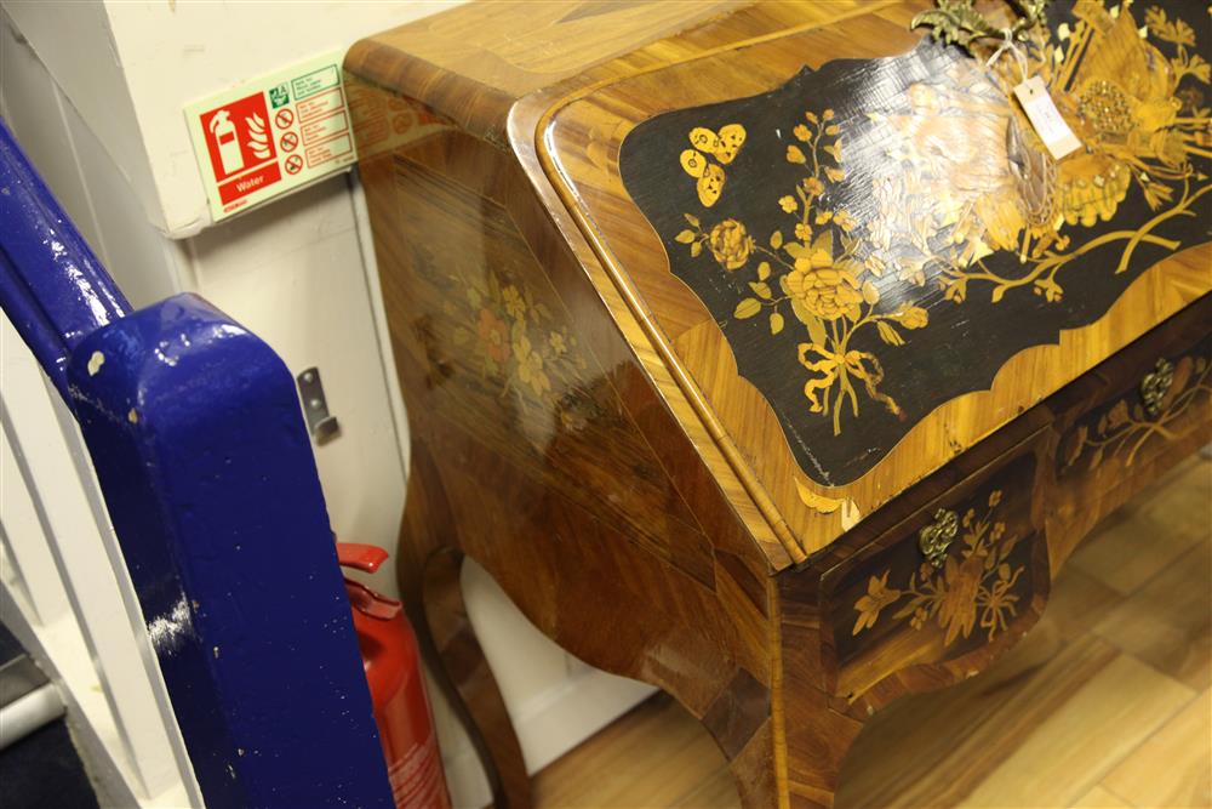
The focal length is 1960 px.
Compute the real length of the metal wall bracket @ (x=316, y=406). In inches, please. 2.6in
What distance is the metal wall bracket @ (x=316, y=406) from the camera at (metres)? 1.727m
